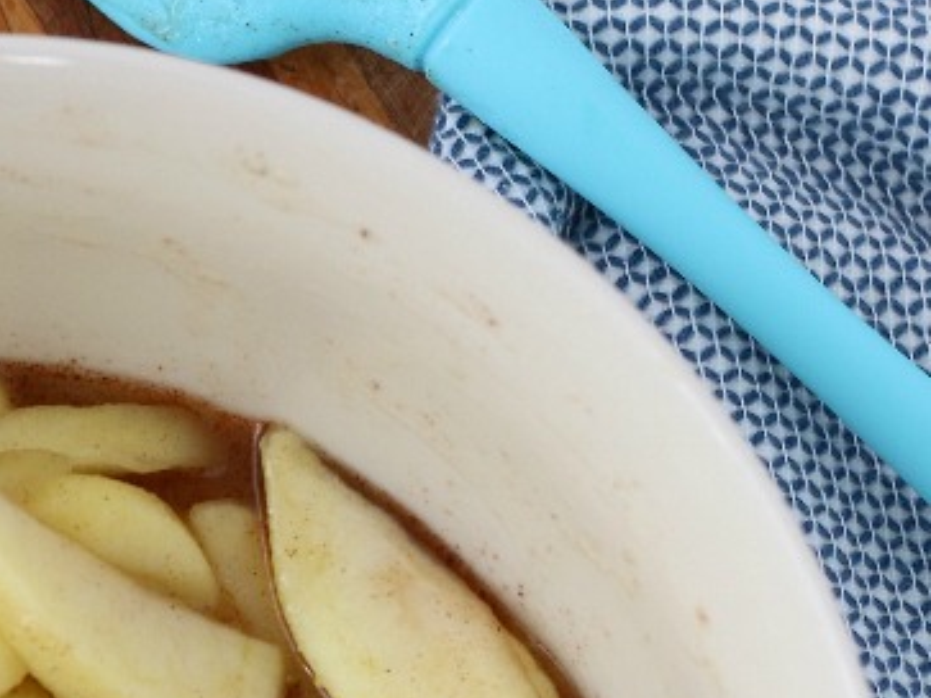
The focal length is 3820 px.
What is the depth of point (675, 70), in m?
0.60
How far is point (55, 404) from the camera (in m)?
0.57
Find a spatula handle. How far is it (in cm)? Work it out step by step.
Position in the image: (678, 211)
Edge pixels: (457, 8), (929, 442)
Size in pixels = √((929 - 457)² + (442 - 8)²) = 641 px
True size ≈ 9.7 cm
Depth = focal length × true size / size in pixels = 3820 × 9.7 / 641 = 57.8 cm
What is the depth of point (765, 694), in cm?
52.3
